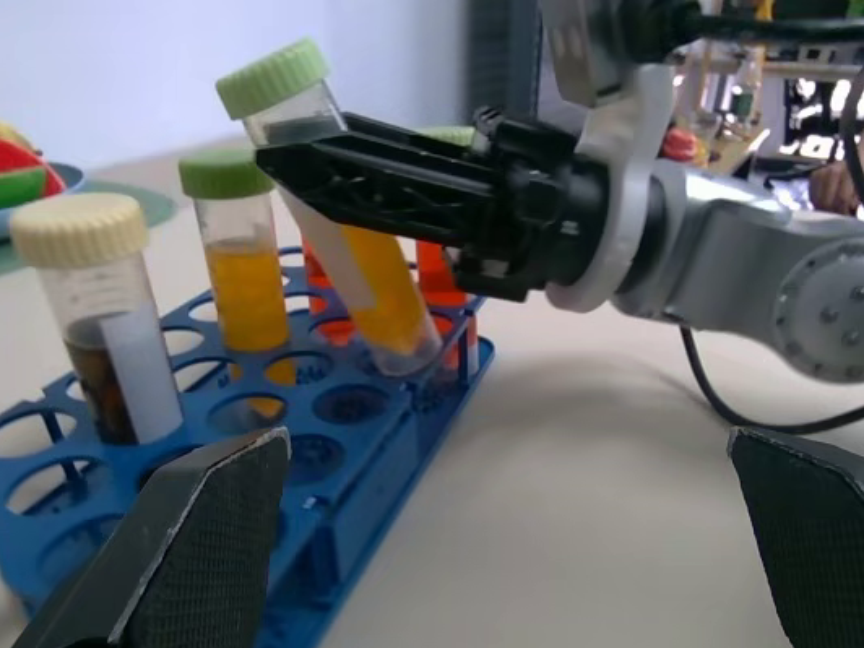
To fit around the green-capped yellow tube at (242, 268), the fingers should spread 2.9 centimetres.
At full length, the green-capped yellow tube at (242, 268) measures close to 7.9 centimetres.
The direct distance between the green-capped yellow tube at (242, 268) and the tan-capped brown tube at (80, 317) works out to 7.4 centimetres.
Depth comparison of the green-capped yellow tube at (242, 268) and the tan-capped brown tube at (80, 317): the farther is the green-capped yellow tube.
